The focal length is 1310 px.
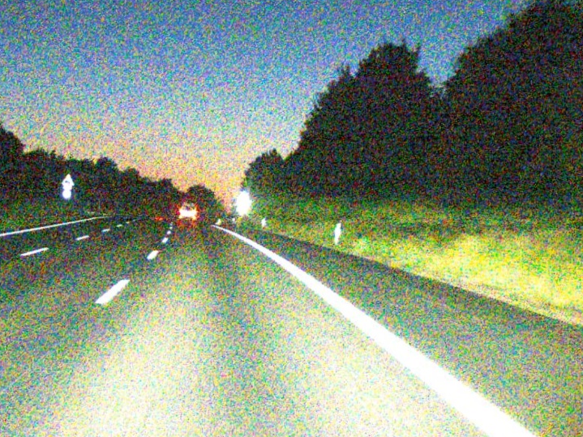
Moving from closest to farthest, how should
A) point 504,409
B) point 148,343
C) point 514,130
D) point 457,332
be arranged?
point 504,409
point 148,343
point 457,332
point 514,130

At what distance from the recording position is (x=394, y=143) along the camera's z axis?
3080 inches

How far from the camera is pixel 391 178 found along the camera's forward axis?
7639cm

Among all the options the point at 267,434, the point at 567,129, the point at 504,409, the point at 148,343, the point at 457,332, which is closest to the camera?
the point at 267,434

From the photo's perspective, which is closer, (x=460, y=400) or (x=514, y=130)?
(x=460, y=400)

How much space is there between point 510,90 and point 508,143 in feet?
16.3

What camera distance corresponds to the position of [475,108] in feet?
152

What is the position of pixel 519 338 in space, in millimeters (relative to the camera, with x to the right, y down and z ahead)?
(2744, 1381, 15903)

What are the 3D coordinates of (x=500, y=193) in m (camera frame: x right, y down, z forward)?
(7.08, -0.81, 44.54)

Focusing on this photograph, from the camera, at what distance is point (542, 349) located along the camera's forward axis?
14.7 m

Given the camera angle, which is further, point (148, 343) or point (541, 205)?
point (541, 205)

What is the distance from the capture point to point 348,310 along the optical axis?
64.8ft

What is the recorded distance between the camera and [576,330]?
55.8ft

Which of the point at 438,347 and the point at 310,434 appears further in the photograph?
the point at 438,347

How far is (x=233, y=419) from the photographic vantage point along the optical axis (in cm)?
949

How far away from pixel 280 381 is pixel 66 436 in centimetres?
323

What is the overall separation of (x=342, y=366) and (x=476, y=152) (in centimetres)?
3371

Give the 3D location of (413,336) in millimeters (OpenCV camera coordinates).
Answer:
(1497, 1379, 16140)

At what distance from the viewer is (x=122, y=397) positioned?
34.5 feet

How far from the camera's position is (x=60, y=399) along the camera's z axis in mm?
10390

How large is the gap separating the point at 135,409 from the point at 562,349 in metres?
6.40

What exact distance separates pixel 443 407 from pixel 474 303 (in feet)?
38.0

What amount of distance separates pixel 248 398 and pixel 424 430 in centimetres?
175
